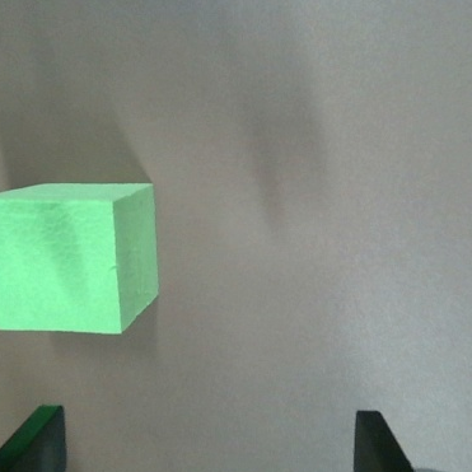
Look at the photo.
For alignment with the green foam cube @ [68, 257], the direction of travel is left.
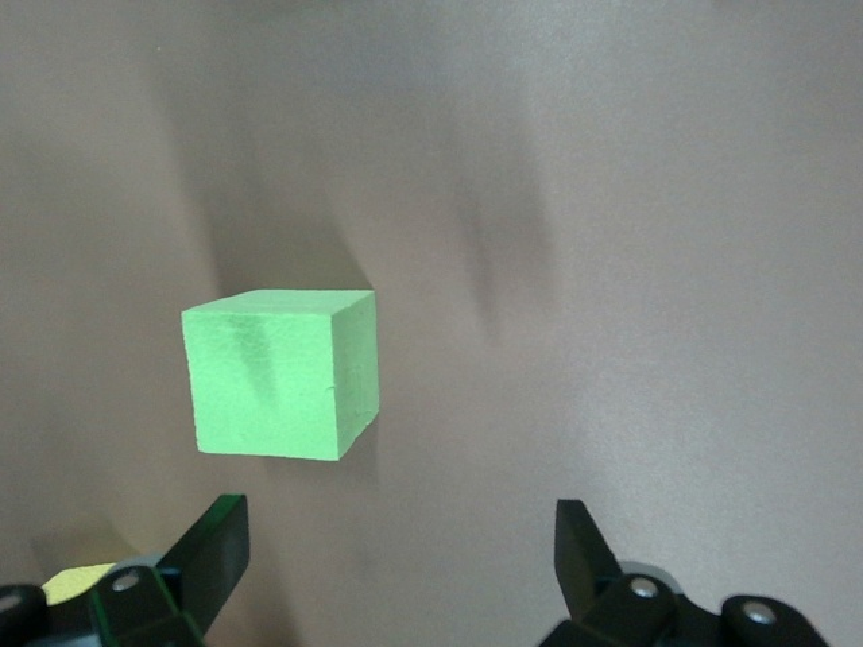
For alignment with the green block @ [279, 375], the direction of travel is left.
